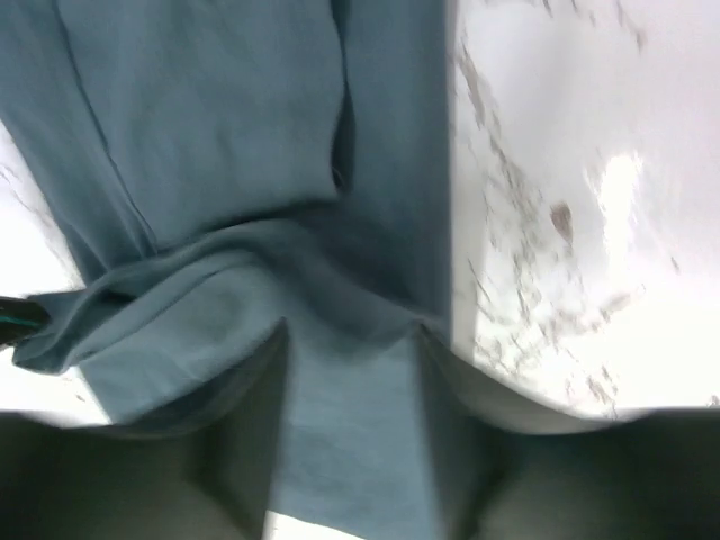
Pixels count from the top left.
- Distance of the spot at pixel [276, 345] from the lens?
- about 11.8 centimetres
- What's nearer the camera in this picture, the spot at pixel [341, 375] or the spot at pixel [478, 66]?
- the spot at pixel [478, 66]
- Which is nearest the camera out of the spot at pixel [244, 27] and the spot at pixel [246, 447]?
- the spot at pixel [246, 447]
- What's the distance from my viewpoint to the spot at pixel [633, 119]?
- about 14.5 centimetres
